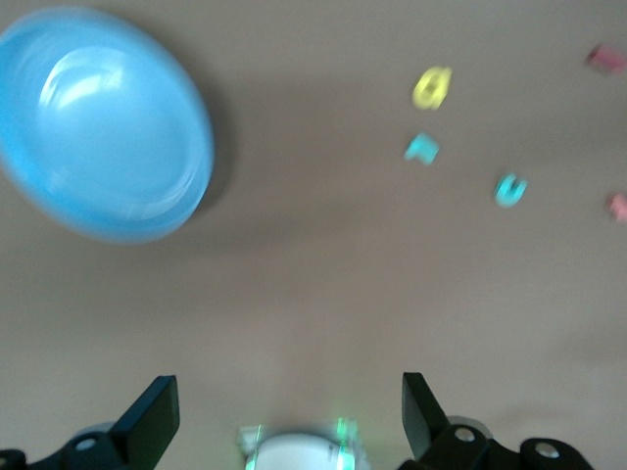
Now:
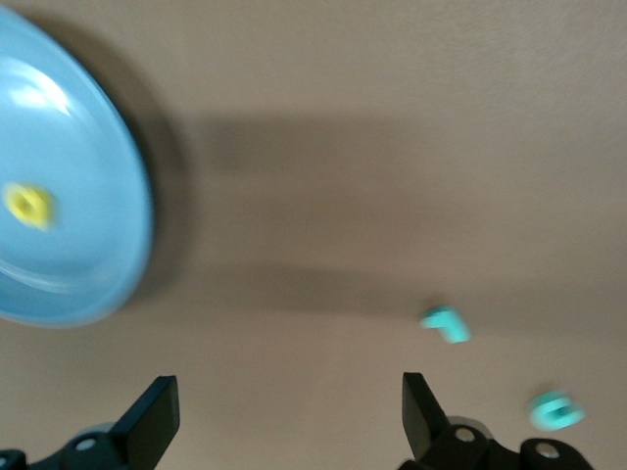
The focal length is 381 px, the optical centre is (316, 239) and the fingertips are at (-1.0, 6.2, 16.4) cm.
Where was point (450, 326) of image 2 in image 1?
[423, 147]
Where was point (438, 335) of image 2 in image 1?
[418, 162]
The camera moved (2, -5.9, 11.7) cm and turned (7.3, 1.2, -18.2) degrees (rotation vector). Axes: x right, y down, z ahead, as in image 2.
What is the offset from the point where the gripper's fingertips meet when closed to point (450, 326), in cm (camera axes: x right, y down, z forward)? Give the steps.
Same point in image 1: (423, 147)
Lens distortion: small
Without the rotation = (423, 147) rotated by (-7.3, -1.2, 18.2) degrees = (428, 232)
Shift in y = 232 − 326 = -94 px
Pixels from centre = 232 − 239 = -7 px
Depth = (focal length × move down − pixels from centre × move ahead) ÷ shift = (381 × (-5.9) − (-7) × 11.7) ÷ (-94) = (-2247.9 − (-81.9)) ÷ (-94) = -2166 ÷ (-94) = 23.0 cm
Right of the camera = (x − centre x) × depth ÷ focal length = (450 − 316) × 23.0 ÷ 381 = 8.1 cm
Down from the camera = (y − centre y) × depth ÷ focal length = (326 − 239) × 23.0 ÷ 381 = 5.3 cm
Offset = (right, down, depth) − fingertips = (8.1, 5.3, 23.0) − (-1.0, 6.2, 16.4) = (9.1, -0.9, 6.6) cm
Would closing now pinch that exact spot? no
